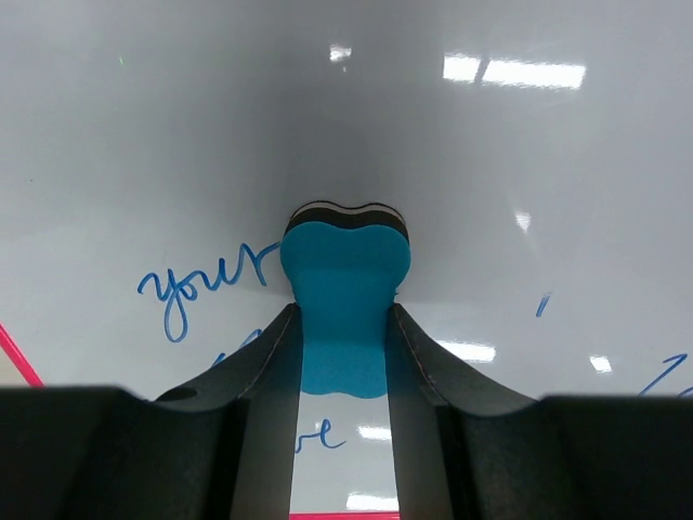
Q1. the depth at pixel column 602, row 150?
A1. 12.7 cm

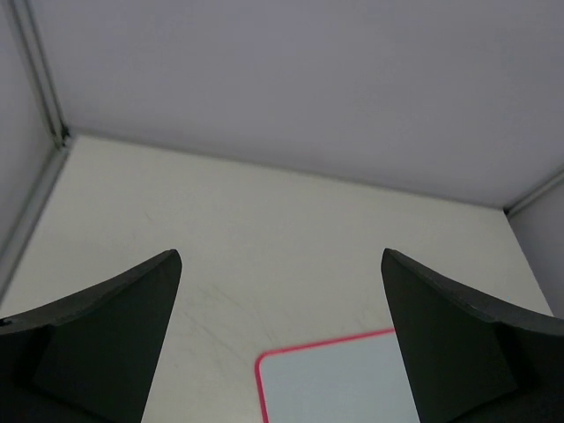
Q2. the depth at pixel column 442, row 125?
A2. 74.0 cm

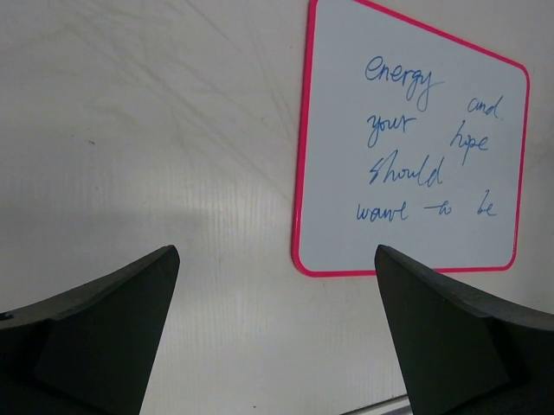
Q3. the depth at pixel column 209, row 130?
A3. 27.7 cm

